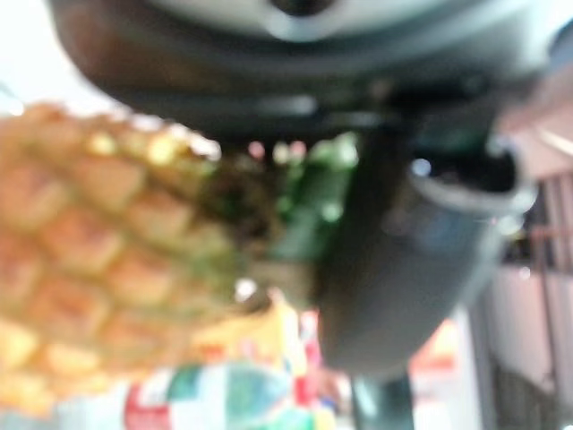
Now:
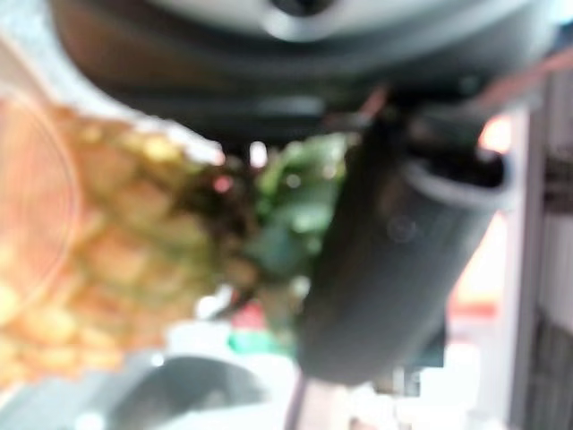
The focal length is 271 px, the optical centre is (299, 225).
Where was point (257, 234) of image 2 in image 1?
moved
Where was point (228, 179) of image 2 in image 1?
moved
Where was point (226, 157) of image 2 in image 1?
on the gripper
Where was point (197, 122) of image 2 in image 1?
on the gripper
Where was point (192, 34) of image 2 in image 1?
on the gripper
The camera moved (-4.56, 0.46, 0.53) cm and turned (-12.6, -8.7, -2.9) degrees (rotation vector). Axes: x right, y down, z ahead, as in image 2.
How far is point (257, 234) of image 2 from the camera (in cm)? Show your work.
Same point in image 1: it moved, so can't triangulate
Estimated depth ≈ 11.0 cm
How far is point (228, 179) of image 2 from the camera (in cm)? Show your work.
Same point in image 1: it moved, so can't triangulate
Estimated depth ≈ 11.7 cm
